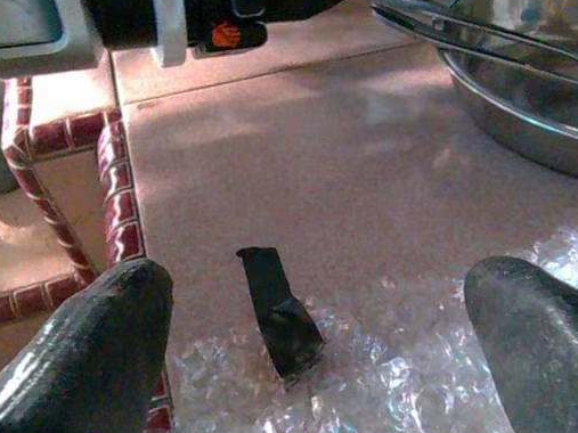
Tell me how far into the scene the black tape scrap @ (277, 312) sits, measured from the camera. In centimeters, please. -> roughly 15.2 centimeters
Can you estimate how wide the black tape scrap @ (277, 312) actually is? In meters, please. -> roughly 0.016 meters
